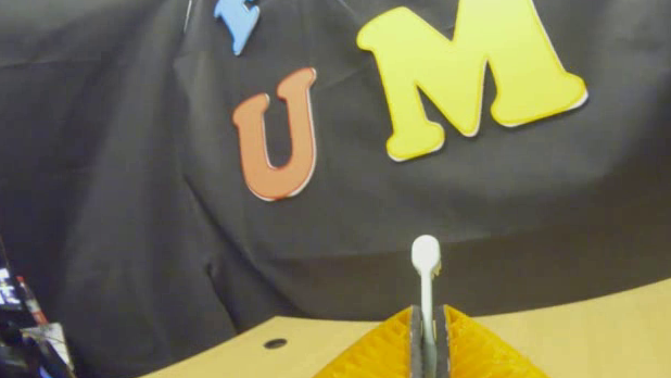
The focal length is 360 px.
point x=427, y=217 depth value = 57.1 centimeters
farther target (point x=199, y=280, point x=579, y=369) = point x=199, y=280
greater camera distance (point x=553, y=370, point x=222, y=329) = point x=222, y=329
